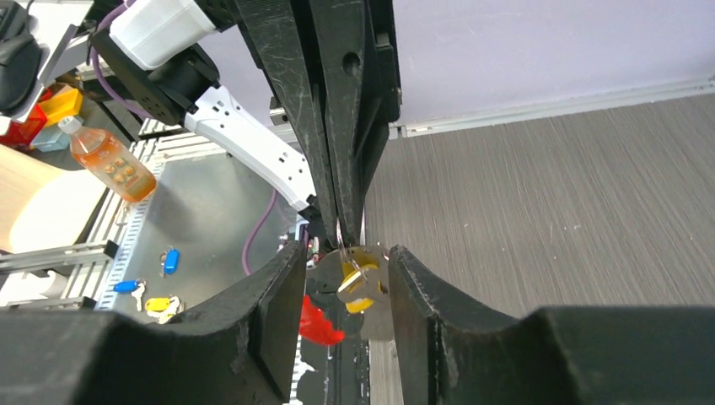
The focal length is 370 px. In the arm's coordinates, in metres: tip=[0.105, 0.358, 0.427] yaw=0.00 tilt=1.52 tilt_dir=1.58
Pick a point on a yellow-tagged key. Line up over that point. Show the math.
Yellow-tagged key: pixel (357, 283)
Spot straight below the gripper: (356, 279)
Offset right in the picture ~ 0.001 m
Offset up in the picture ~ -0.001 m
Picture right, in the arm's axes = (cos(yaw), sin(yaw)) = (cos(0.00), sin(0.00)) = (1.000, 0.000)
Picture up, in the arm's axes = (-sin(yaw), cos(yaw)) = (0.000, 1.000)
Move = offset right * picture right + offset up * picture up = 0.001 * (1.000, 0.000) + (-0.001) * (0.000, 1.000) = (0.001, -0.001) m
Target = tip + move = (0.105, 0.358) + (0.001, -0.001) = (0.106, 0.357) m
Length of the move = sqrt(0.001**2 + (-0.001)**2) = 0.001 m
Already lined up (within 0.02 m)? 0.001 < 0.02, so yes
